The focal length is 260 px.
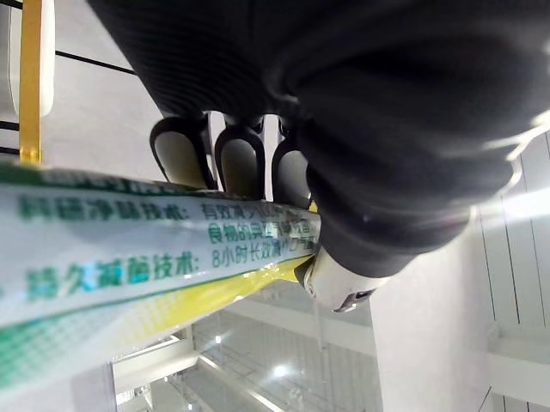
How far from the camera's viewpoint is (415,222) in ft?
0.221

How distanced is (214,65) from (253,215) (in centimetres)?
4.0

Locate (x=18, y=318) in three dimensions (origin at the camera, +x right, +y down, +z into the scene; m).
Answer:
(-0.038, 0.015, 0.036)

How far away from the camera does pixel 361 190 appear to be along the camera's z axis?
0.062 metres

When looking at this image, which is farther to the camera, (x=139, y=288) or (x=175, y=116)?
(x=175, y=116)

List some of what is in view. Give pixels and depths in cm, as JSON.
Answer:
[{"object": "tube", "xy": [128, 248], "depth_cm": 4.1}]

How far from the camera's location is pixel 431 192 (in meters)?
0.058

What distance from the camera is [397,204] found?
0.201 feet

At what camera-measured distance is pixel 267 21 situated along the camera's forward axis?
48mm

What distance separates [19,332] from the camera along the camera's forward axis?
0.120 ft

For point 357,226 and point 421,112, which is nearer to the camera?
point 421,112

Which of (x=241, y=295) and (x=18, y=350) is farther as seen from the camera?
(x=241, y=295)

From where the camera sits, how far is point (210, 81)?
7.1 cm

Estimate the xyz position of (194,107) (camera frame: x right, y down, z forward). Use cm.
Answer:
(-2.9, -3.5, 8.5)

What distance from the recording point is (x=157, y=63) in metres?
0.066

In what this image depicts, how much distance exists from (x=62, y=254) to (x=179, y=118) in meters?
0.065

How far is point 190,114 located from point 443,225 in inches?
3.36

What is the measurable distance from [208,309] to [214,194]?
0.029 metres
